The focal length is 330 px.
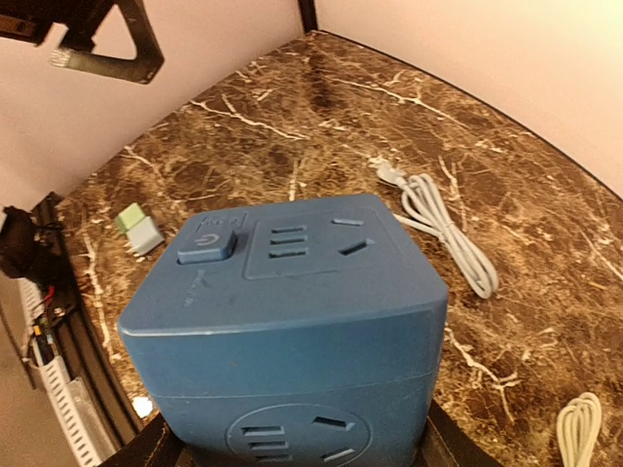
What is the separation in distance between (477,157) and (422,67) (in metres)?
0.26

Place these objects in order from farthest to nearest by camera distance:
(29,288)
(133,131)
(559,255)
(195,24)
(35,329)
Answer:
1. (133,131)
2. (195,24)
3. (29,288)
4. (35,329)
5. (559,255)

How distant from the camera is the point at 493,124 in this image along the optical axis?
1.545 feet

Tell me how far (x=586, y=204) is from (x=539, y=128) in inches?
6.42

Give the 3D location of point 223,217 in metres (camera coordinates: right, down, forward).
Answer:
(-0.022, -0.005, 0.091)

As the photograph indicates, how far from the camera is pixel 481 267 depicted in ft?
1.05

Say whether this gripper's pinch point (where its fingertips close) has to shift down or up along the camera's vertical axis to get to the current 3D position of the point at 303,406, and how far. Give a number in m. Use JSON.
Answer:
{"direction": "up", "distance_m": 0.020}

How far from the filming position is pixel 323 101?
0.55 meters

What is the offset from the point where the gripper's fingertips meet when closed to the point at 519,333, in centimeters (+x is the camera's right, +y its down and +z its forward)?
(24.6, 6.1, 21.9)

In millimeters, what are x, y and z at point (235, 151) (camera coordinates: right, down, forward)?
(-108, -133, 519)

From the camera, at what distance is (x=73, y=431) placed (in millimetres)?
318

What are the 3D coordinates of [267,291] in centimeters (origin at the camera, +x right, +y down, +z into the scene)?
(-0.6, 1.0, 5.7)

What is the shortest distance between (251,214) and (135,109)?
652 millimetres

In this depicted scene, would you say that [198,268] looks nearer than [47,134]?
Yes

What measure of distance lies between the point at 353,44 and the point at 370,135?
0.31 metres

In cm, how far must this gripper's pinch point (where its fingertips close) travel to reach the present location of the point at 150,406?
33.7

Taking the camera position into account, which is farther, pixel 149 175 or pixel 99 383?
pixel 149 175

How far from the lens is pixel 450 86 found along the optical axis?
0.53 m

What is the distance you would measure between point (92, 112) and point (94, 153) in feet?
0.30

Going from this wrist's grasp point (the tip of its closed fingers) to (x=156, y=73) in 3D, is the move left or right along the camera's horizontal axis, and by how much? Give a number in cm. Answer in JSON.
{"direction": "left", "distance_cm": 6.7}

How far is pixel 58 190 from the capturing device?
572mm

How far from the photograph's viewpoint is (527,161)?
16.73 inches

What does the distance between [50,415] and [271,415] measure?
0.50 metres

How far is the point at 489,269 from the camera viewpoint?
316 mm

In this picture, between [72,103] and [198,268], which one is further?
[72,103]

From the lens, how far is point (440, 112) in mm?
499

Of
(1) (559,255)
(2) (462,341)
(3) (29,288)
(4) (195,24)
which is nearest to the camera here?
(2) (462,341)
